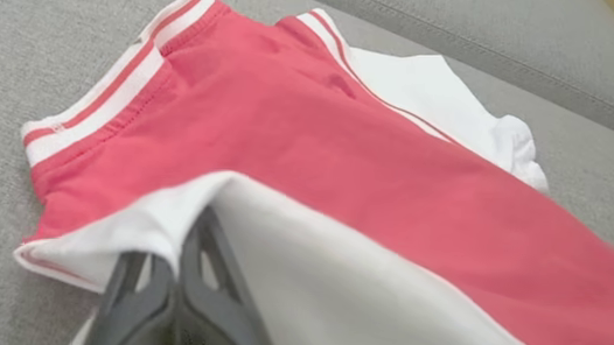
Q: Give me the direct distance from the spot at pixel x=153, y=281 to the spot at pixel x=85, y=42. Report lengths in m. No need to be exact.
A: 0.22 m.
Q: Less than 0.1 m from the camera: is that where the spot at pixel x=68, y=161 is?
A: No.
Q: From the camera, how far is the spot at pixel x=153, y=281? Report lengths in m. No need to be exact.
A: 0.08 m.
Q: Could you check which is nearer to the camera, the spot at pixel x=402, y=27 or the spot at pixel x=7, y=210?
A: The spot at pixel x=7, y=210.
Q: Estimate the distance between the camera and the spot at pixel x=584, y=189. Report lengths in m. No need to be exact.
A: 0.36 m.
